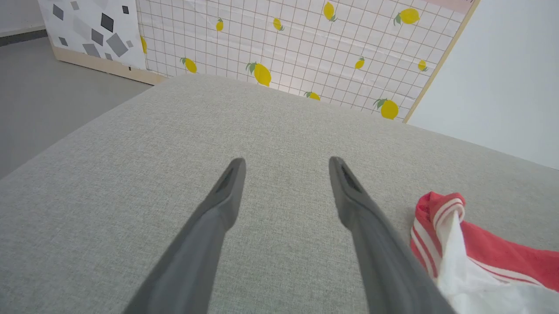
Question: Give me the range from the camera to the lemon-print panel located at column 306, row 48. Give it in cm. A rough figure will do.
Answer: 84 cm.

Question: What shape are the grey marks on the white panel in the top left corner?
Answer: They are diamond-shaped, like tilted squares.

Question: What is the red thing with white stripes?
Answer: It looks like a crumpled piece of cloth, perhaps a towel.

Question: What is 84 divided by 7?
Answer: Twelve

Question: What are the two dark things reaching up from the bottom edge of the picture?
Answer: The gripper's fingers

